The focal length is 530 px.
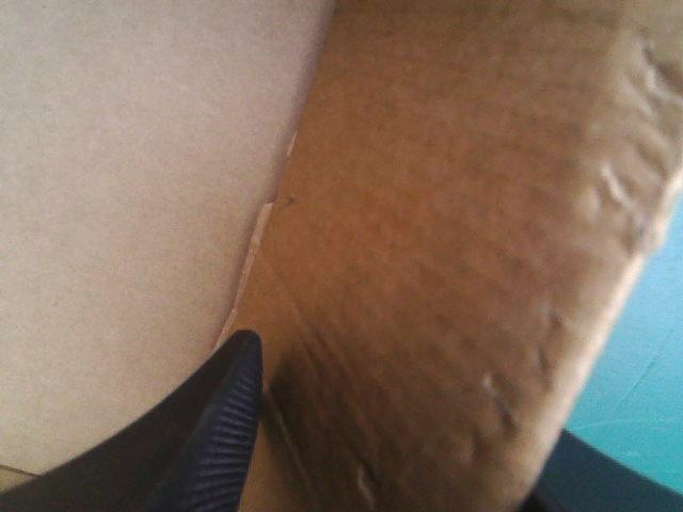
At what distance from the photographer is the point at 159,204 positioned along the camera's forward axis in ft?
0.515

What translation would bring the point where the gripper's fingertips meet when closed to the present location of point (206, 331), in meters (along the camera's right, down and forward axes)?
(-0.044, 0.000, 0.045)

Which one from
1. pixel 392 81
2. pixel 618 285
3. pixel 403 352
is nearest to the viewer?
pixel 618 285

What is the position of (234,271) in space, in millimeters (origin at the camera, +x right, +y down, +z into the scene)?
(-33, 13, 163)

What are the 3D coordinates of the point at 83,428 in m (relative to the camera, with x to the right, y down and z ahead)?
(-0.083, 0.064, 0.173)

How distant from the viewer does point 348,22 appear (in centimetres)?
13.6

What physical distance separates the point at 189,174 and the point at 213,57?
3.4 centimetres

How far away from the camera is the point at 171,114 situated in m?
0.151

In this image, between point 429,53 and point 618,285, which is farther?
point 429,53

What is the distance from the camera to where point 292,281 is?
0.414 ft

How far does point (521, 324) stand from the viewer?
6.7 centimetres

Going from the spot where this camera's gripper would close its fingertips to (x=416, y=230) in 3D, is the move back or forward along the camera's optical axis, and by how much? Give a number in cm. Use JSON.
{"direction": "back", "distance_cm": 3.4}

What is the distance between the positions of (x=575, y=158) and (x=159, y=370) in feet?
0.477

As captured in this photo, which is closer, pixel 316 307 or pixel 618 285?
pixel 618 285

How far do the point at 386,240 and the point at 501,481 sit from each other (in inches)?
1.71

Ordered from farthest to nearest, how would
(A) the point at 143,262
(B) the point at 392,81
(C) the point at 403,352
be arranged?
1. (A) the point at 143,262
2. (B) the point at 392,81
3. (C) the point at 403,352

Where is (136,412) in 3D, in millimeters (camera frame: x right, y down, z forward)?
(-66, 59, 173)

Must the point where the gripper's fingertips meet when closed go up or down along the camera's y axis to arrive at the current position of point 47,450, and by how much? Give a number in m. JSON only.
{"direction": "down", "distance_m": 0.040}

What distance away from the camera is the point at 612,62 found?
0.068 meters

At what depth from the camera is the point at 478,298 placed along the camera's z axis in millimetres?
73

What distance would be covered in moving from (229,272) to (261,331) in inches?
1.35

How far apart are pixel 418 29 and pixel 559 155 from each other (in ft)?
0.159

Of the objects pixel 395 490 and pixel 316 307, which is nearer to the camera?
pixel 395 490

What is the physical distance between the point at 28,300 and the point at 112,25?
0.085m

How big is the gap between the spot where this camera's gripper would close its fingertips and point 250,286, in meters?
0.044

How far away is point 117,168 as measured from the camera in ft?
0.505

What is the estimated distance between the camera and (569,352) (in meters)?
0.063
